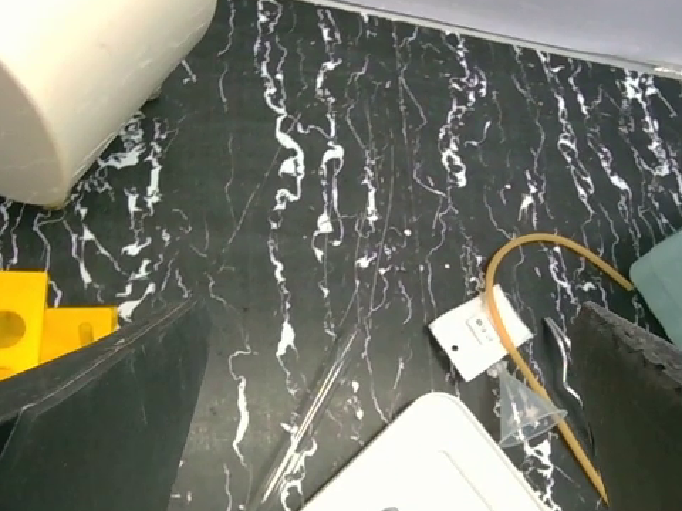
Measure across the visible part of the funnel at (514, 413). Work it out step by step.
Physical span ≈ 5.1 cm
Endpoints: (500, 434), (532, 390)
Span in pixels = sqrt((532 - 500)^2 + (434 - 390)^2) = 54 px
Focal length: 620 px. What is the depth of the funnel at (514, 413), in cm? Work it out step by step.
Distance = focal length * physical span / span in pixels = 620 * 5.1 / 54 = 58.6 cm
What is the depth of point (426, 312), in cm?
55.1
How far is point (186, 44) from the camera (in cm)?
42.8
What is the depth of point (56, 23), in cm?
29.3
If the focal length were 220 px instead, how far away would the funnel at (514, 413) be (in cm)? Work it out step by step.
Distance = focal length * physical span / span in pixels = 220 * 5.1 / 54 = 20.8 cm
